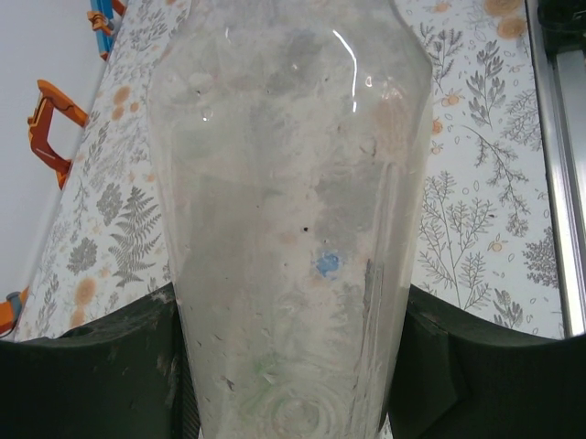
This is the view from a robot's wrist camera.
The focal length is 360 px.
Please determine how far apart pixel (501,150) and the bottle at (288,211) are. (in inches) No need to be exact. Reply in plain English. The straight-line distance between pixel (501,150) and the bottle at (288,211) is 14 inches.
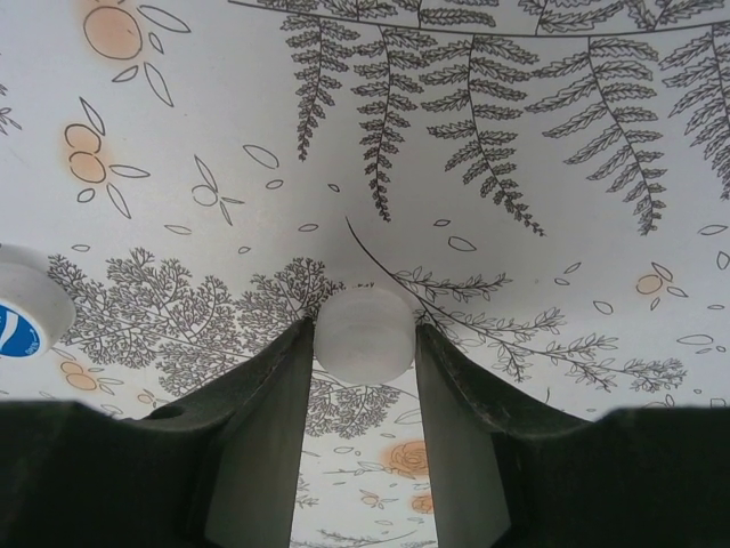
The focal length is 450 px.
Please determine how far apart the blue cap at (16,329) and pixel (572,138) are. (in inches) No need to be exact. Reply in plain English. The straight-line distance between the blue cap at (16,329) and pixel (572,138) is 7 inches.
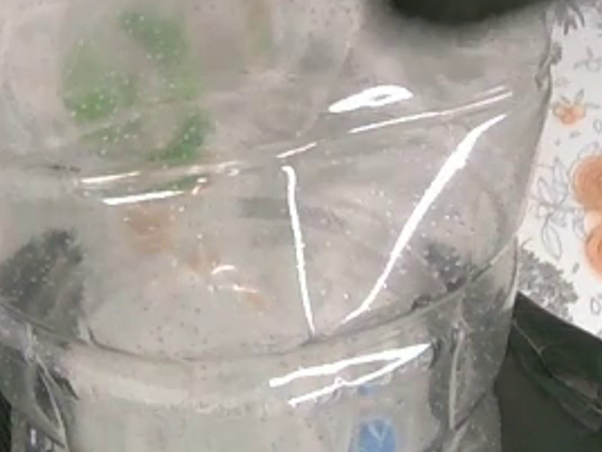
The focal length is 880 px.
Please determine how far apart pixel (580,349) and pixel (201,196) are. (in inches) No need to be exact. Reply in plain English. The straight-line distance between pixel (580,349) and pixel (201,196) is 2 inches.
